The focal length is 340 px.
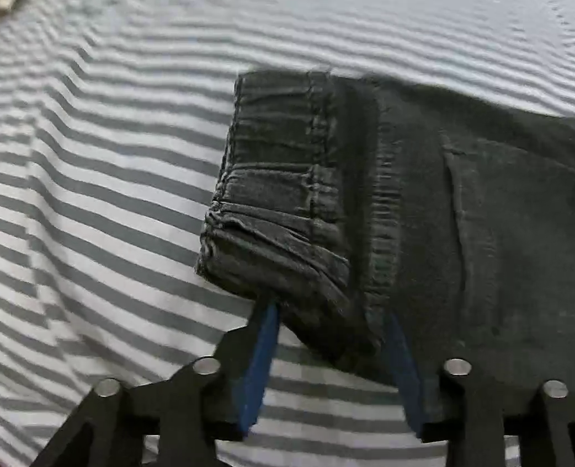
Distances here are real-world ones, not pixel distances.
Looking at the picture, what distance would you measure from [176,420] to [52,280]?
154 millimetres

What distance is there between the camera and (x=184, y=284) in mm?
168

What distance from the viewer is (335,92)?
16.0 cm

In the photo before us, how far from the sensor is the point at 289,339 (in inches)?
6.02

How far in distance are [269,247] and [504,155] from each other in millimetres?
149

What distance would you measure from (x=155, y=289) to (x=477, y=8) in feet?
1.230

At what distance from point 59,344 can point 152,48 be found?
0.221m

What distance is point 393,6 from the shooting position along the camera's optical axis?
0.791ft

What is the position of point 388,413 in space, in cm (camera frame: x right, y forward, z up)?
(4.7, 14.5, -9.0)

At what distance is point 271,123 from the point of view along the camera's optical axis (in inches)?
6.22

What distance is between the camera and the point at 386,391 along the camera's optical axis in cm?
14.6

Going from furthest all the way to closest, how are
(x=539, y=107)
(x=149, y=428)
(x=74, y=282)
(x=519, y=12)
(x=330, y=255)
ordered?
1. (x=519, y=12)
2. (x=539, y=107)
3. (x=74, y=282)
4. (x=330, y=255)
5. (x=149, y=428)

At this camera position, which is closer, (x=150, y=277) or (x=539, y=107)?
(x=150, y=277)

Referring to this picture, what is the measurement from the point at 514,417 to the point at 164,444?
0.080 metres

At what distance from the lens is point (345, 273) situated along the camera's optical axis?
135 mm

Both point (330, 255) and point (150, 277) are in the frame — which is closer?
point (330, 255)

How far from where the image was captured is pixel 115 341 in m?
0.157

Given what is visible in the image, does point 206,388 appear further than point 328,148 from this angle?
No

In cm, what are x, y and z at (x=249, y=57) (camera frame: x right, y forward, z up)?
(-3.0, 21.7, 12.3)

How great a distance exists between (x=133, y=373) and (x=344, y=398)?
4.20 inches

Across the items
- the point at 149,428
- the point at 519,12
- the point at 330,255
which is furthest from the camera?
the point at 519,12

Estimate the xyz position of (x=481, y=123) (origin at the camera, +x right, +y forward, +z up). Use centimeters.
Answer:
(11.8, 17.6, 6.7)

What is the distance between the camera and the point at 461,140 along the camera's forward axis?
168mm
